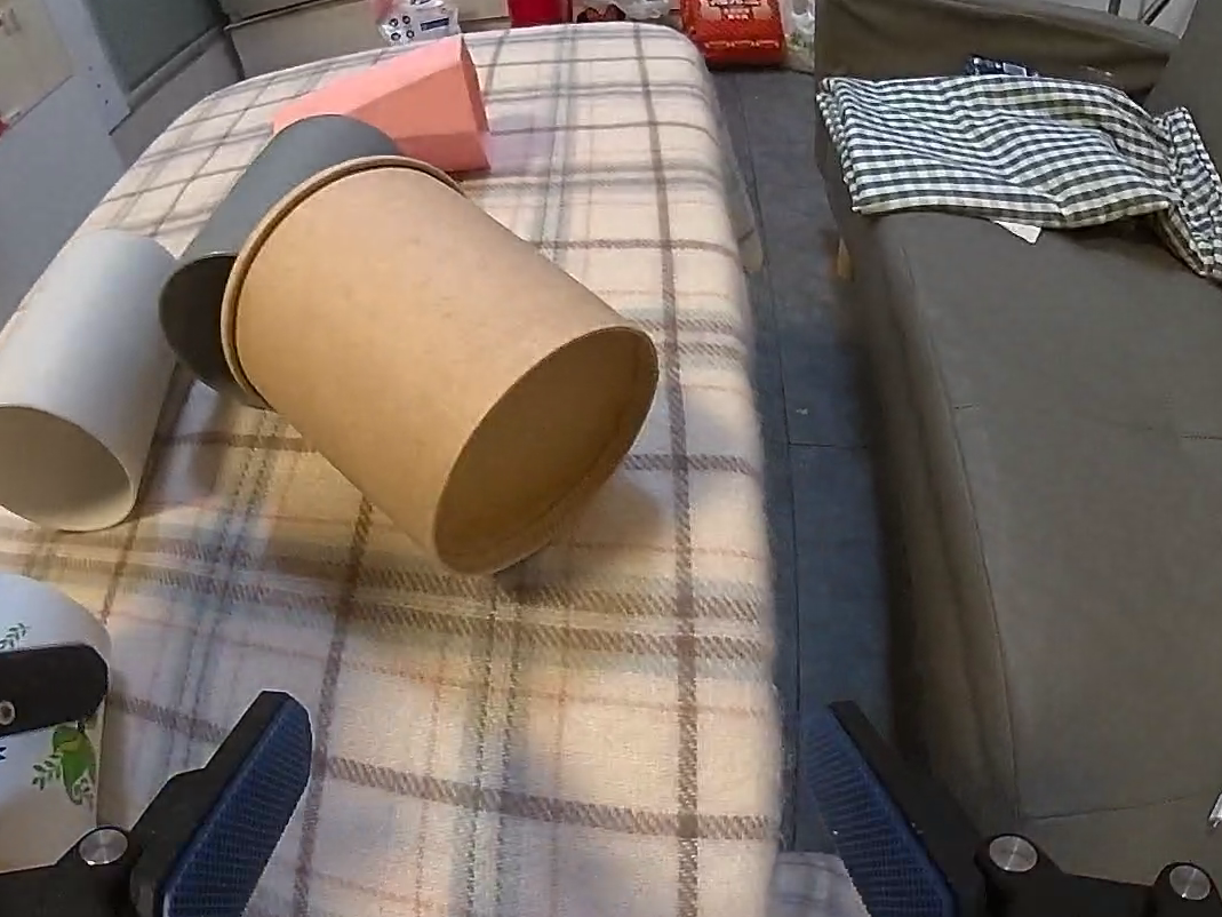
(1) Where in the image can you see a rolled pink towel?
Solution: not in the image
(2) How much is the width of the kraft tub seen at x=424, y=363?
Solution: 7 cm
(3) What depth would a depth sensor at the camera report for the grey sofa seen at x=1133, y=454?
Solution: 41 cm
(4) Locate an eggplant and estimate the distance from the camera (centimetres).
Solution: no eggplant in this image
